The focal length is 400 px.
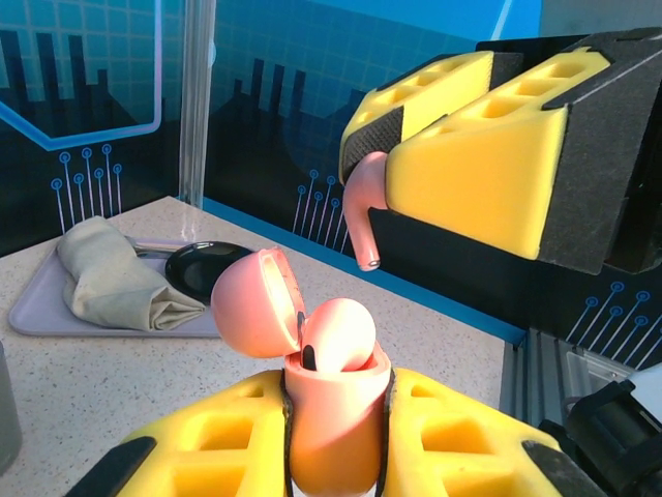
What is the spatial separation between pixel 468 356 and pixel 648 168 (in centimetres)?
52.8

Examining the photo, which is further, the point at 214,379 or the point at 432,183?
the point at 214,379

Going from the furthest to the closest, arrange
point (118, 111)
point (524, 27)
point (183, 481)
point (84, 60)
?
point (118, 111)
point (84, 60)
point (524, 27)
point (183, 481)

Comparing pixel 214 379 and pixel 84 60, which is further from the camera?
pixel 84 60

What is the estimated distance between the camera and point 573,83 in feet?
0.301

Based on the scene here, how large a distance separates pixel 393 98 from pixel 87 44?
0.634 metres

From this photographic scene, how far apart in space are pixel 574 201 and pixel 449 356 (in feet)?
1.759

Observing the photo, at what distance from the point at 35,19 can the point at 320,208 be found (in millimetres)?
499

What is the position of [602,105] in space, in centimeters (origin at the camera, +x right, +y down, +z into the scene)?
(5.8, -3.1, 8.6)

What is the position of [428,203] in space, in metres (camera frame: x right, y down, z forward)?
(0.023, -0.011, 0.097)

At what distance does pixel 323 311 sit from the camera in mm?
84

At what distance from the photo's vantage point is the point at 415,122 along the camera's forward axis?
0.120 meters

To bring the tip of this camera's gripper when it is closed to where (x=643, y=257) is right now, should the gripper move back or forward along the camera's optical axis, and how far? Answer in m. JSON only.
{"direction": "forward", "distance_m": 0.027}

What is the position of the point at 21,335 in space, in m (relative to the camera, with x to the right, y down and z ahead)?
(-0.360, 0.102, 0.463)

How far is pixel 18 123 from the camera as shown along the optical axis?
0.534m

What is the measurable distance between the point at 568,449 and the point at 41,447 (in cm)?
53.5

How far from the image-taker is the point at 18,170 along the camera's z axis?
0.555m

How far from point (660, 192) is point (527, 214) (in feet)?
0.192

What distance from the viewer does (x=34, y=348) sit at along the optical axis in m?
0.452

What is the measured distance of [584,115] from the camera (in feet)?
0.276

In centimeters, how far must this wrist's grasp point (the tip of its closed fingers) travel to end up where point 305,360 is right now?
2.2

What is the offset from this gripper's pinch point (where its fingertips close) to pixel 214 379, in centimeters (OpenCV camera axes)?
(-13.7, 11.9, 37.6)

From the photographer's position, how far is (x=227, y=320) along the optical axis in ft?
0.249

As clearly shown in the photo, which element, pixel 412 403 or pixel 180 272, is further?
pixel 180 272

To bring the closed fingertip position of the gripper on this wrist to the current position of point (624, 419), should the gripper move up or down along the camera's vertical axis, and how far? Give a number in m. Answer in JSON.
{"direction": "down", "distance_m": 0.116}

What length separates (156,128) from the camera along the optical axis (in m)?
0.750

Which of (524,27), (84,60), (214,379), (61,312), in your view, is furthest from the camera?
(84,60)
